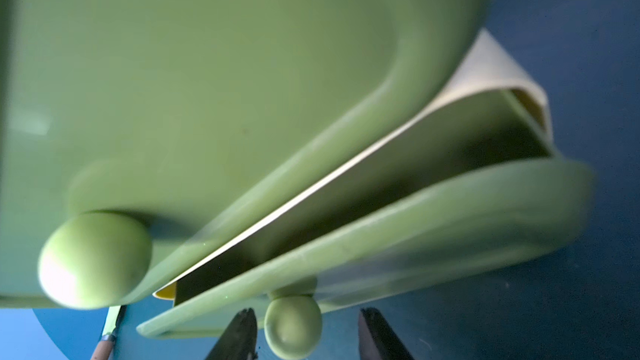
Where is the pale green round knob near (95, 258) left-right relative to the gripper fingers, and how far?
0.046 m left
